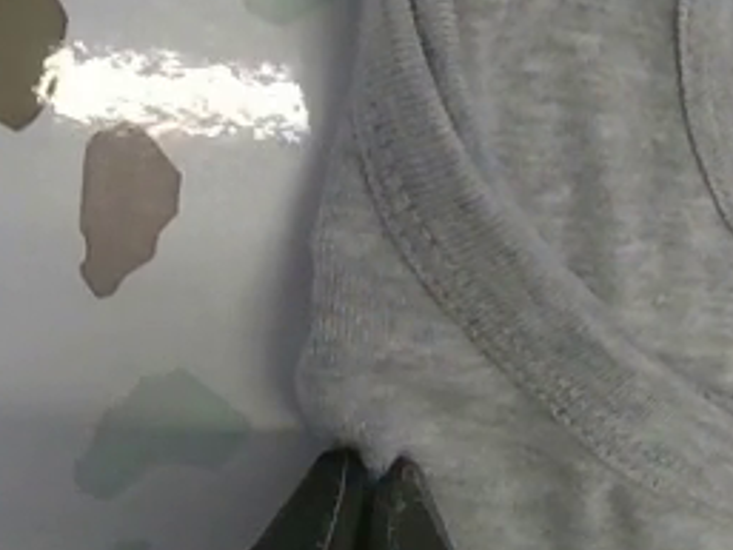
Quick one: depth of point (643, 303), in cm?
The z-distance from the camera to point (643, 303) is 15.8 centimeters.
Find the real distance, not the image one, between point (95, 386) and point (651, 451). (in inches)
Taking depth into account, point (95, 386) and point (651, 451) are 3.1 inches apart.
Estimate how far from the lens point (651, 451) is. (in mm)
Point (651, 451) is at a depth of 158 millimeters.
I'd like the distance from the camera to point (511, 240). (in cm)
In this image, the depth of point (511, 240) is roughly 14.3 centimeters.
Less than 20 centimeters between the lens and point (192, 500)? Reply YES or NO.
YES
